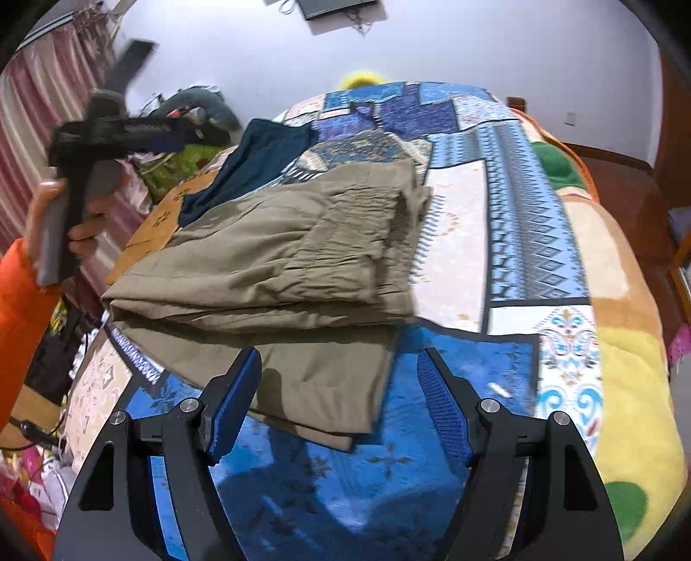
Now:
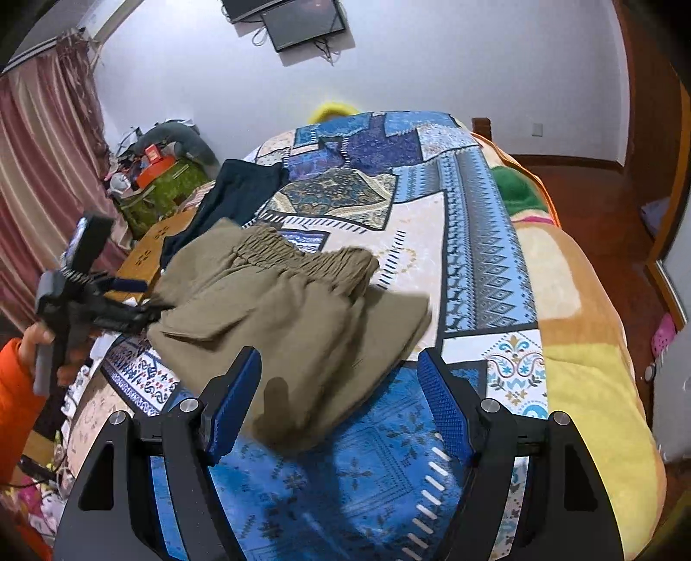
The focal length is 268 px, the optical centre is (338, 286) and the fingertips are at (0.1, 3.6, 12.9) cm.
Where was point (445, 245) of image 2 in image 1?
[489, 211]
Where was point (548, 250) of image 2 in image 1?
[595, 227]
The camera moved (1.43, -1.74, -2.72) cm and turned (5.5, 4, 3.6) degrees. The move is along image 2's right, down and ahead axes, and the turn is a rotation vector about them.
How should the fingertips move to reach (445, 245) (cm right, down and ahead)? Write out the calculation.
Match in image 1: (489, 211)
Lens distortion: too large to triangulate
Estimated depth ≈ 28.4 cm
Right of the camera ≈ 12.2 cm
Down from the camera ≈ -4.6 cm
From the fingertips = (right, down, depth) - fingertips = (12.2, -4.6, 28.4) - (0.1, 3.6, 12.9) = (12.1, -8.2, 15.5) cm
Is that point where the fingertips would close? no
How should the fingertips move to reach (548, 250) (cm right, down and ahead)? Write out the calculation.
Match in image 1: (595, 227)
Lens distortion: too large to triangulate
Estimated depth ≈ 19.7 cm
Right of the camera ≈ 20.3 cm
Down from the camera ≈ -3.5 cm
From the fingertips = (right, down, depth) - fingertips = (20.3, -3.5, 19.7) - (0.1, 3.6, 12.9) = (20.2, -7.1, 6.8) cm
Is that point where the fingertips would close? no
